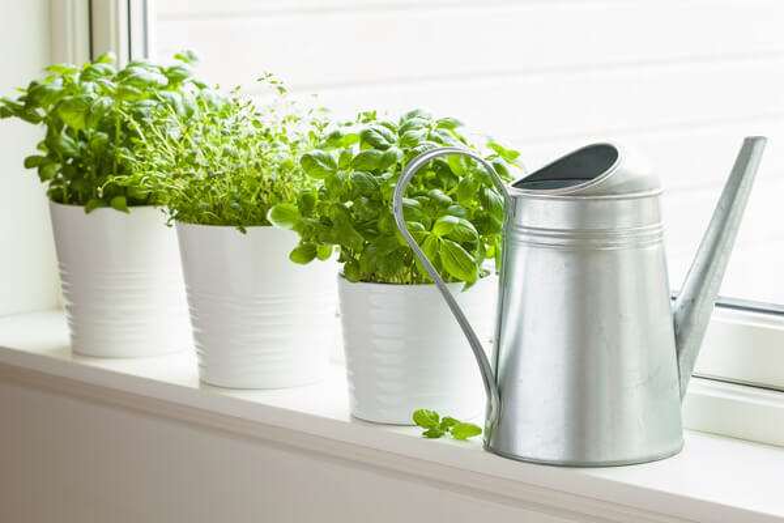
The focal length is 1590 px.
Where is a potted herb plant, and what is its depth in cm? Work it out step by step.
Position in the image: (391, 272)
Edges: (386, 120), (409, 421)
Apparent span = √((409 - 386)² + (421 - 120)²) = 302 px
True span ≈ 25.3 cm
Distance = focal length · true span / apparent span = 1590 · 25.3 / 302 = 133.2 cm
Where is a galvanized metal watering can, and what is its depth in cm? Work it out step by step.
Position in the image: (592, 307)
Edges: (569, 464), (616, 145)
Apparent span = √((616 - 569)² + (464 - 145)²) = 322 px
True span ≈ 25.0 cm
Distance = focal length · true span / apparent span = 1590 · 25.0 / 322 = 123.4 cm
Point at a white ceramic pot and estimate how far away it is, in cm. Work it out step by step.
Position in the image: (256, 306)
Edges: (203, 225), (306, 383)
Apparent span = √((306 - 203)² + (383 - 225)²) = 189 px
True span ≈ 17.4 cm
Distance = focal length · true span / apparent span = 1590 · 17.4 / 189 = 146.4 cm
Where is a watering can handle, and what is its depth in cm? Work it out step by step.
Position in the image: (434, 273)
Edges: (424, 153), (489, 417)
Apparent span = √((489 - 424)² + (417 - 153)²) = 272 px
True span ≈ 21.6 cm
Distance = focal length · true span / apparent span = 1590 · 21.6 / 272 = 126.3 cm
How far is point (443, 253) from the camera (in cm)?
128.4
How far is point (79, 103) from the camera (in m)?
1.524
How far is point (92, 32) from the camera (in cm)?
177.9
